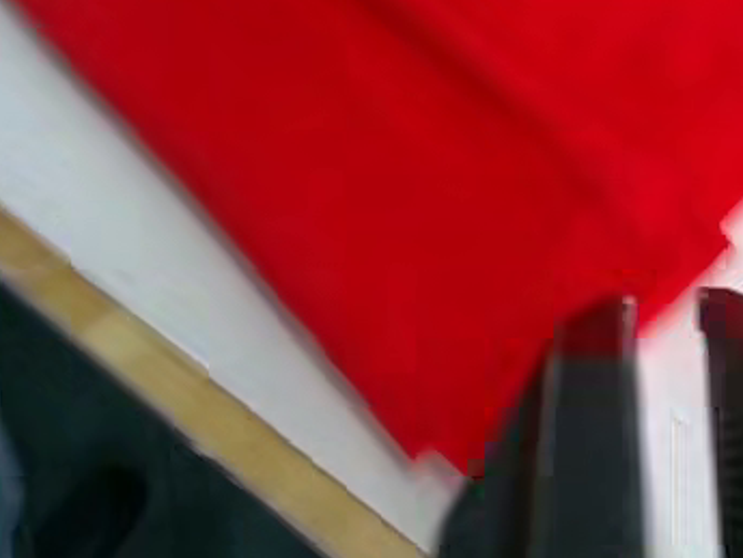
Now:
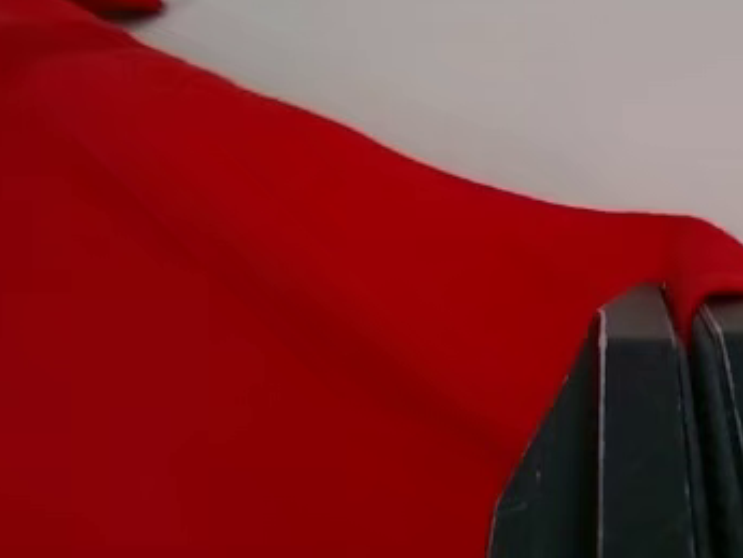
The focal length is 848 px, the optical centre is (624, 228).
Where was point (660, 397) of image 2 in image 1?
on the gripper
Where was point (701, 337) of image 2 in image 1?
on the gripper
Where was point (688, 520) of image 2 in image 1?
on the gripper
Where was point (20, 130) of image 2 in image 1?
out of view
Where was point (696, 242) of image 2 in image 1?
on the gripper
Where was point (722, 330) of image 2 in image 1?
on the gripper
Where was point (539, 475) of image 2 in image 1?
on the gripper
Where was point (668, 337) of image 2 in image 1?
on the gripper
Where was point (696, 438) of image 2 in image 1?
on the gripper
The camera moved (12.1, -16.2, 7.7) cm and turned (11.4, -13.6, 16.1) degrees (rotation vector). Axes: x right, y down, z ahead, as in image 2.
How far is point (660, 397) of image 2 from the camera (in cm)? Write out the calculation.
In image 1: it moves with the camera, so can't triangulate
Estimated depth ≈ 6.9 cm
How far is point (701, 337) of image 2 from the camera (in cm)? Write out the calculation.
In image 1: it moves with the camera, so can't triangulate
Estimated depth ≈ 7.7 cm
